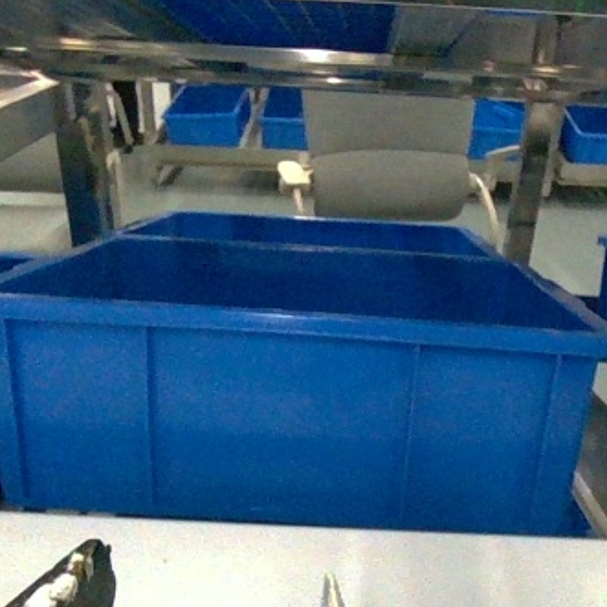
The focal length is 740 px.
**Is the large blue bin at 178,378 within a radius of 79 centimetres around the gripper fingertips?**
yes

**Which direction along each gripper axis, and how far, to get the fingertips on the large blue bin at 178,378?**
13.3 centimetres to the left / 18.7 centimetres down / 37.9 centimetres forward

